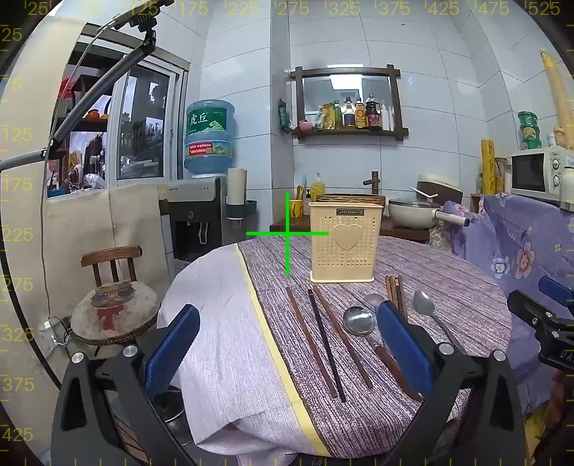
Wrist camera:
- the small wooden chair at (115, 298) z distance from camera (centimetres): 51
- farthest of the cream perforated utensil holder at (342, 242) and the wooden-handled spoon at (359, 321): cream perforated utensil holder
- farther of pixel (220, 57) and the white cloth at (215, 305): pixel (220, 57)
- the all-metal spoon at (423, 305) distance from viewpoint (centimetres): 29
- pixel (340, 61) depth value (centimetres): 115
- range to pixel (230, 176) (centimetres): 93
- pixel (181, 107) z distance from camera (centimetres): 100
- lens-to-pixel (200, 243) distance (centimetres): 102
